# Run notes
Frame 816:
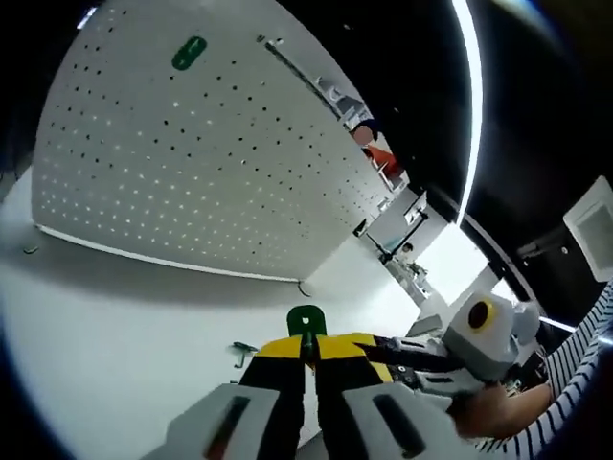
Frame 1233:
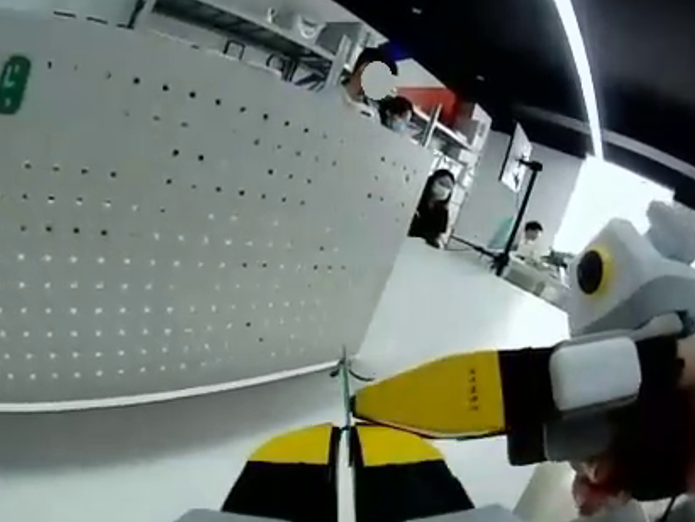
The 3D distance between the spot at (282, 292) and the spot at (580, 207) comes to 5613 mm.
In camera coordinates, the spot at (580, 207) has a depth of 4604 mm.
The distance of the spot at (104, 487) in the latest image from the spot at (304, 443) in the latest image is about 291 mm.
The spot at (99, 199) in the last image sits 239 mm from the camera.
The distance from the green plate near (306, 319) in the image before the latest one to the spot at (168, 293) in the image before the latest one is 273 mm.
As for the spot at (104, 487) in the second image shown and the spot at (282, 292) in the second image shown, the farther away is the spot at (282, 292) in the second image shown.
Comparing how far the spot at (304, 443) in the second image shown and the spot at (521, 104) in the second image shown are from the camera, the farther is the spot at (521, 104) in the second image shown.
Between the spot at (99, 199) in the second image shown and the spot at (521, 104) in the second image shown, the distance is 5271 mm.
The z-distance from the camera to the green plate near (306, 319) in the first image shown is 128 mm.
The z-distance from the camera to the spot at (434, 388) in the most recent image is 104 mm.
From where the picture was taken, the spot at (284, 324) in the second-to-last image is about 417 mm away.
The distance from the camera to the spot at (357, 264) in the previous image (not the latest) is 1241 mm.
